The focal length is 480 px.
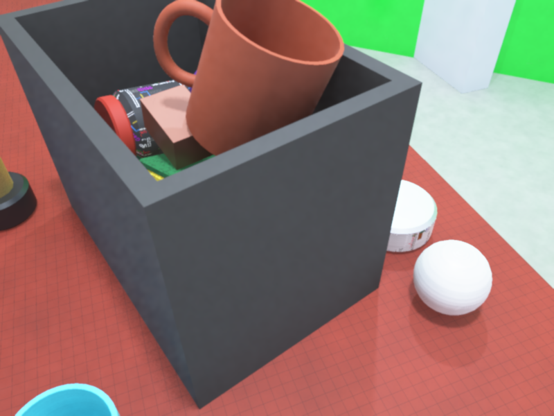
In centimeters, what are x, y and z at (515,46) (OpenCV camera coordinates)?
(116.6, -79.0, 234.3)

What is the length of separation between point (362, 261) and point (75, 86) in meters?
0.323

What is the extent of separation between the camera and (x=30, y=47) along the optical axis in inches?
14.33

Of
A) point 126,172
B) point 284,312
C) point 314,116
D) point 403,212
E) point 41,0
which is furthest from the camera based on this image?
point 41,0

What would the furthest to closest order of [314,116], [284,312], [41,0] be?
[41,0], [284,312], [314,116]

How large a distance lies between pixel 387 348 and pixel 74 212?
37.4 cm

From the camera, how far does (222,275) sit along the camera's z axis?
0.989 ft

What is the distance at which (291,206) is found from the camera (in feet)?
1.001

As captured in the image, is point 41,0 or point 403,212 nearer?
point 403,212

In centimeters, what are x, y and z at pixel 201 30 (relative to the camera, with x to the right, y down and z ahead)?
(-8.1, -19.0, 51.4)

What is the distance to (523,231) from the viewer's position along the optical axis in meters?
1.642

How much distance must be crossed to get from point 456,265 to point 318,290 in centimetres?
11.9

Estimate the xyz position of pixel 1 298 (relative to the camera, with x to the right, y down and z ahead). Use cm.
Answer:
(-26.7, 8.7, 46.4)

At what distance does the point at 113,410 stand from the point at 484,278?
30.5 centimetres

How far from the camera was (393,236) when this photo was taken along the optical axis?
1.576 feet

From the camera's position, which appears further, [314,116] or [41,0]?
[41,0]

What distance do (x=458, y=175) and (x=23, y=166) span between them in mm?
1622

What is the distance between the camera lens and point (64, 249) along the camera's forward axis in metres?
0.509

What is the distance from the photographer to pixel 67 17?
433 mm

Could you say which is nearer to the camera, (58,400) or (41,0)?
(58,400)

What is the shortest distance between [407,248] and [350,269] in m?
0.113

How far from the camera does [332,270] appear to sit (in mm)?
388

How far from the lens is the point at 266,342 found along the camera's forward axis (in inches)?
15.30
